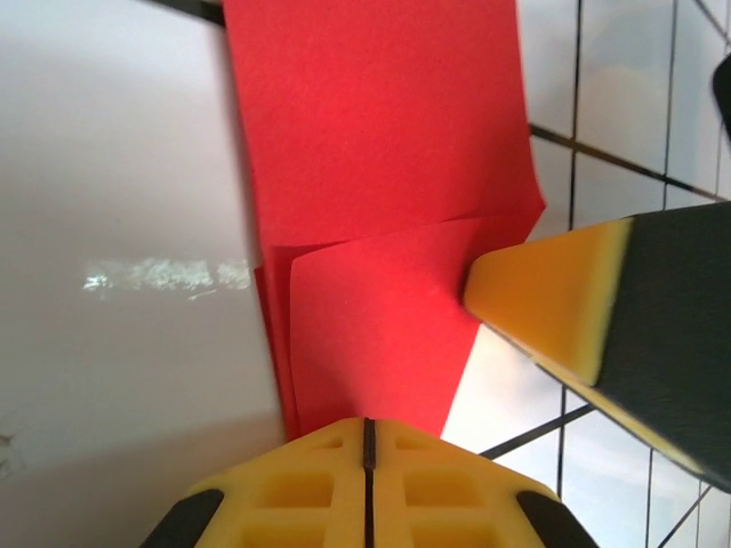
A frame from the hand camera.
Tell me the distance between the camera and the spot at pixel (396, 424). Answer: 86 millimetres
Give me the range from the camera to the spot at pixel (174, 332). Answer: 75 millimetres
What's the distance to the spot at pixel (379, 339) from the camera position? Answer: 101 millimetres
Which is at a greater distance from the camera, the spot at pixel (323, 241) or the spot at pixel (33, 462)? Answer: The spot at pixel (323, 241)
Compute the norm of the vector from the spot at pixel (222, 336) to the spot at pixel (59, 155). Answer: 37 millimetres
Estimate the camera's range to the spot at pixel (59, 155). Answer: 63 millimetres
